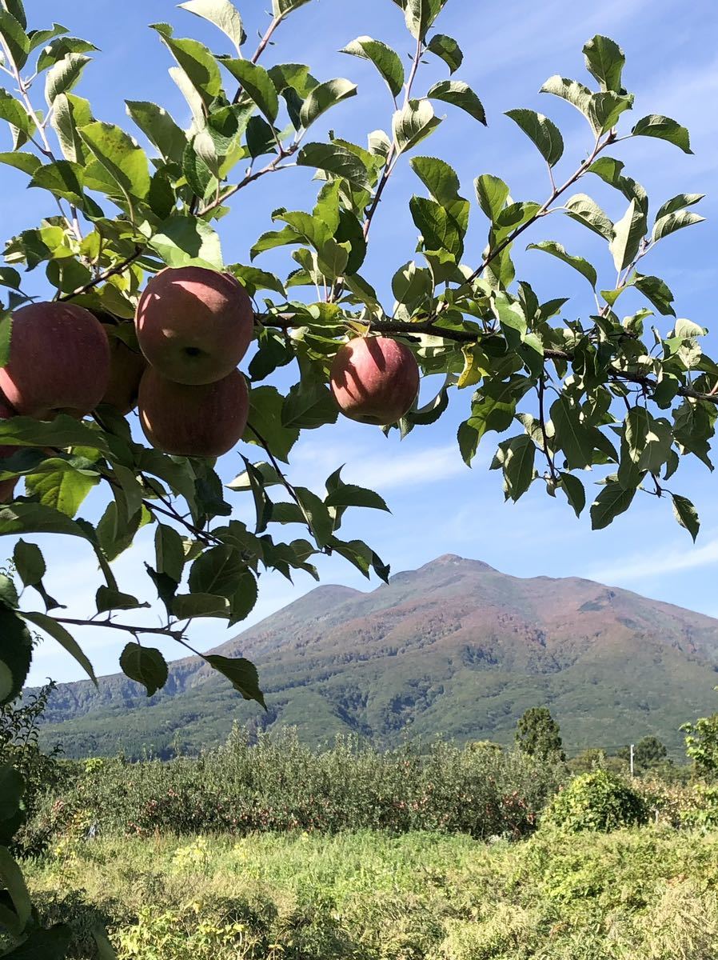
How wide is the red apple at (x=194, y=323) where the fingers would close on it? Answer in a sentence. I'd put it at 0.086 m.
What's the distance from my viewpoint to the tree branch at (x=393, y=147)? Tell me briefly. About 1.059 m.
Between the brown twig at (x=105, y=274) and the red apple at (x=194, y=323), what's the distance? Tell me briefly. approx 0.104 m
